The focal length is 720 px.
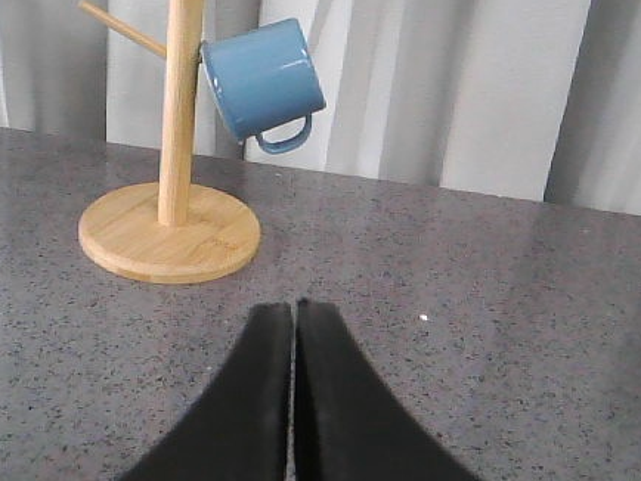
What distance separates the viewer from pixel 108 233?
50.9cm

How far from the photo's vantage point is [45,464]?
1.147 ft

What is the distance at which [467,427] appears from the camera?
0.411 metres

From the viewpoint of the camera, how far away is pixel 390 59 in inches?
24.46

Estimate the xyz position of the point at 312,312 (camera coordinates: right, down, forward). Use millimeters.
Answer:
(-1, 11, 111)

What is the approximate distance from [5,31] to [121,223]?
0.794 feet

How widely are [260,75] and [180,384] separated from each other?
19.5 centimetres

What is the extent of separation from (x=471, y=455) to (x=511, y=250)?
238 millimetres

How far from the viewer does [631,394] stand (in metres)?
0.455

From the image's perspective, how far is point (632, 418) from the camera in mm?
437

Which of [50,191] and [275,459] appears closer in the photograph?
[275,459]

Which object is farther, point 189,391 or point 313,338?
point 189,391

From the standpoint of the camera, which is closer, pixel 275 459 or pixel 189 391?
pixel 275 459

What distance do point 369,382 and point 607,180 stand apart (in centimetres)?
64.4

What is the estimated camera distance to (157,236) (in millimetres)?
513

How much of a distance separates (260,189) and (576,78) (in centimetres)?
29.4

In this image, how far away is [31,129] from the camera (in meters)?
0.686

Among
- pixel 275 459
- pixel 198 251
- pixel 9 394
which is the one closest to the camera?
pixel 275 459

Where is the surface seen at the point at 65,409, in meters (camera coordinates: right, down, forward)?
(-0.132, 0.087, 0.380)

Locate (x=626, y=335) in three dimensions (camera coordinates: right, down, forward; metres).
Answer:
(0.209, 0.064, 0.511)

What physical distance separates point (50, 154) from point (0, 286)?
0.204m

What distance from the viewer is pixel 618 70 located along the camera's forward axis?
62.2cm

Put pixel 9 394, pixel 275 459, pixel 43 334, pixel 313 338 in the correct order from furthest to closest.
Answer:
pixel 43 334 > pixel 9 394 > pixel 313 338 > pixel 275 459
